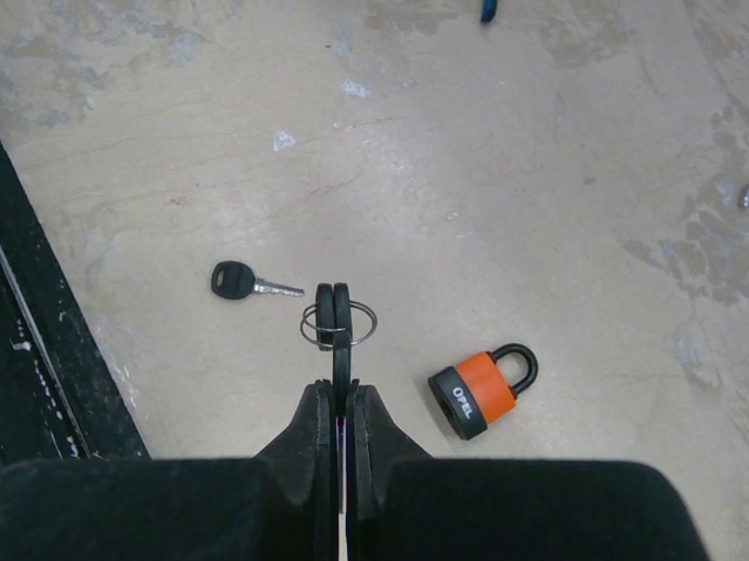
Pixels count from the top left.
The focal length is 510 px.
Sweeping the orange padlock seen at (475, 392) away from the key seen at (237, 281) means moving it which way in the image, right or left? right
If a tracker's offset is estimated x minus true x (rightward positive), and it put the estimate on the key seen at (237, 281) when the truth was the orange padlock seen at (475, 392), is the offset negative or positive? negative
